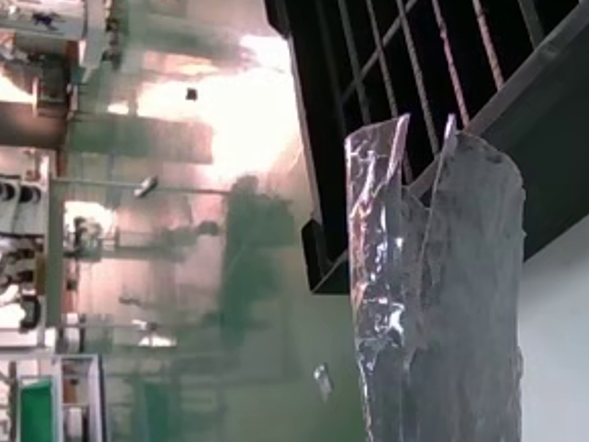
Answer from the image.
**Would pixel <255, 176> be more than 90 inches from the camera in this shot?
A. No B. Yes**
B

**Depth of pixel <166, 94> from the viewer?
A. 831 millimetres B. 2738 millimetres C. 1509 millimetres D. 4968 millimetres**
D

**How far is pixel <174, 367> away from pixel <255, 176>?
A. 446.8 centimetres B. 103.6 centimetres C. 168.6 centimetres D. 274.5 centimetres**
C

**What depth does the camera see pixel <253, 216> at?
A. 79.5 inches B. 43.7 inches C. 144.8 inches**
C

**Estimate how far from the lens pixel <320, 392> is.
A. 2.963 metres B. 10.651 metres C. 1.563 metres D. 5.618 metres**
A

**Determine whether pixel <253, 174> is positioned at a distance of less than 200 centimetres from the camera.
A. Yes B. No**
B

